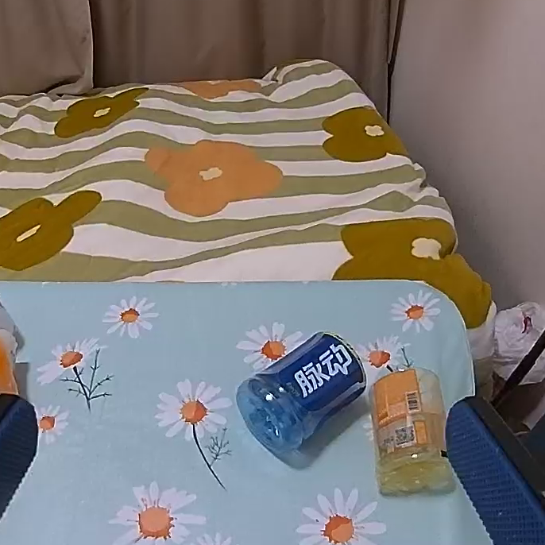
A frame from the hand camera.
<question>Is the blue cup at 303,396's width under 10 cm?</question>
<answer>Yes.</answer>
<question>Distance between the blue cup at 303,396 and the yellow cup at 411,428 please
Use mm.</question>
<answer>82 mm.</answer>
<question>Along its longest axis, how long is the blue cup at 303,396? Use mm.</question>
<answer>102 mm.</answer>
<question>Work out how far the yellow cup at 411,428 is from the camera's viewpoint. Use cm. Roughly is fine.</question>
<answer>32 cm.</answer>
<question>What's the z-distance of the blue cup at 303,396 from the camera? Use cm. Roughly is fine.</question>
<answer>34 cm.</answer>
